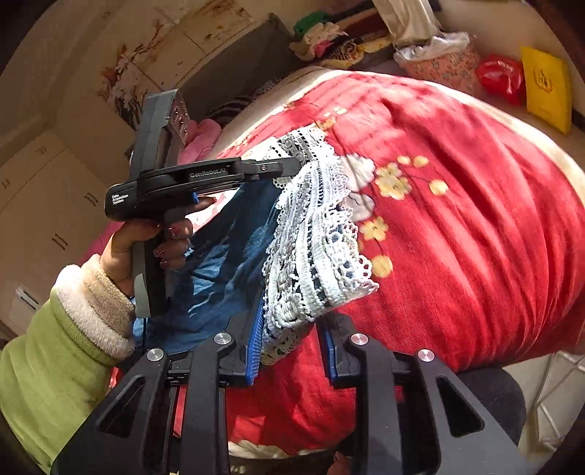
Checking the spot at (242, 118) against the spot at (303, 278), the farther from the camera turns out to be the spot at (242, 118).
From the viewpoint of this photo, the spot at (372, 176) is 20.9 cm away.
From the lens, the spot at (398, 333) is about 12.4 cm away.
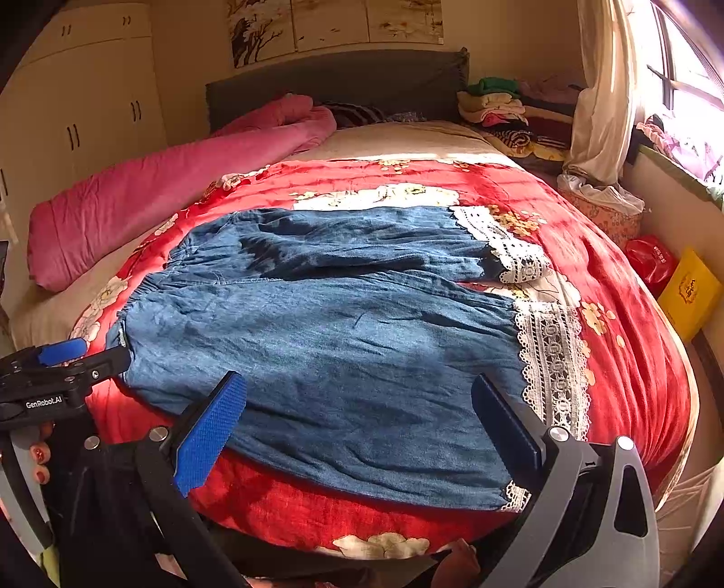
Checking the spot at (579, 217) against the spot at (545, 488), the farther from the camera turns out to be the spot at (579, 217).
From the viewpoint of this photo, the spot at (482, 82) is 125.0 cm away.
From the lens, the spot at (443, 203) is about 44.9 cm away.
